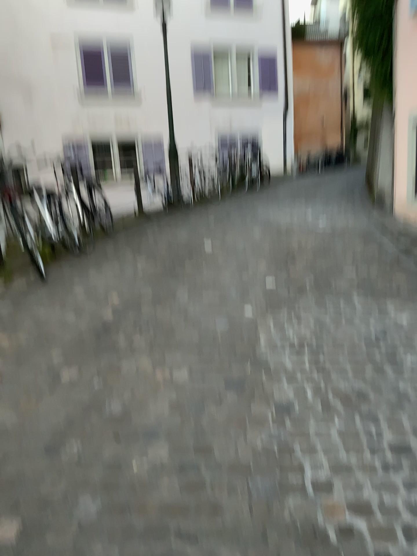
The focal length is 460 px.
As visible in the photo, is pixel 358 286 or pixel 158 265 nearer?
pixel 358 286

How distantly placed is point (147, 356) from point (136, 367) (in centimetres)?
14

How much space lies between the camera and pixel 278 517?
1602mm

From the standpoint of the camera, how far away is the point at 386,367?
101 inches

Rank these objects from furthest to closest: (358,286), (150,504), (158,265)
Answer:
(158,265)
(358,286)
(150,504)

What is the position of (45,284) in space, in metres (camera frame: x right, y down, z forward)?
(-1.47, 0.11, 4.20)

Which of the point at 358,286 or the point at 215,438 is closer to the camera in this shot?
the point at 215,438

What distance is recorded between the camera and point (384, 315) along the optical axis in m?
3.31

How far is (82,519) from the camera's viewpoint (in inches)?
64.1

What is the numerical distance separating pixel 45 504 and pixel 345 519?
1.07m

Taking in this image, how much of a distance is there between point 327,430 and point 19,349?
1.99 m

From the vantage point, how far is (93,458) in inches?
75.9

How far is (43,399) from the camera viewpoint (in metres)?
2.39

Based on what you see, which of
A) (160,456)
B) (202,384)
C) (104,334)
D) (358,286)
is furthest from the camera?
(358,286)

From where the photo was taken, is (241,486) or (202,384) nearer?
(241,486)

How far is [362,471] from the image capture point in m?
1.79

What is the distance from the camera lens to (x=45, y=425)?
2162 millimetres

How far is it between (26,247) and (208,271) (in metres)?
1.72

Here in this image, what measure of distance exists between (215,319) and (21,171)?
2412 mm

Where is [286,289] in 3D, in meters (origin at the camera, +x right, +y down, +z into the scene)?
(0.67, 0.14, 3.90)

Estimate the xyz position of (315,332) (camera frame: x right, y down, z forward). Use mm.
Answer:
(711, 400, 3062)

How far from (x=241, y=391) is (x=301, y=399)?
0.31 m

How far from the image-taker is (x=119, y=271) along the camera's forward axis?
4527mm
